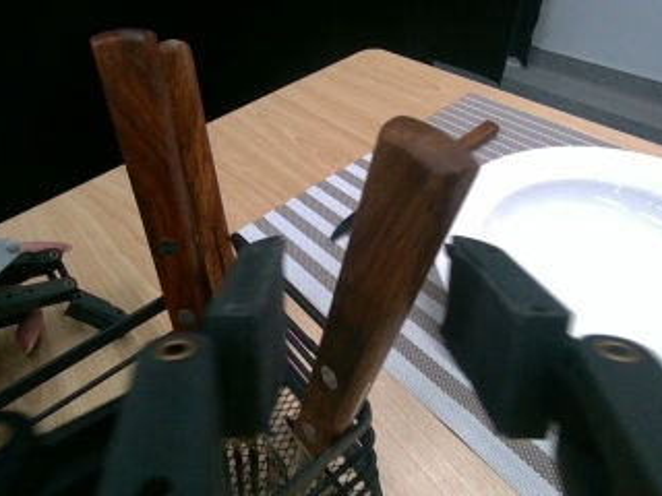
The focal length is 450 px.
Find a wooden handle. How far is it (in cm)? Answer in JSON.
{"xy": [127, 46], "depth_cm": 11.4}
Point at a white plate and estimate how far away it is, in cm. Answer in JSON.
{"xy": [634, 232], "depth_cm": 31.2}
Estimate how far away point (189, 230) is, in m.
0.14
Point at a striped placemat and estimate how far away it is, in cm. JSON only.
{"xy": [420, 366], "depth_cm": 27.0}
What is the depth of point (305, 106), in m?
0.51
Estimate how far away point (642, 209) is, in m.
0.31
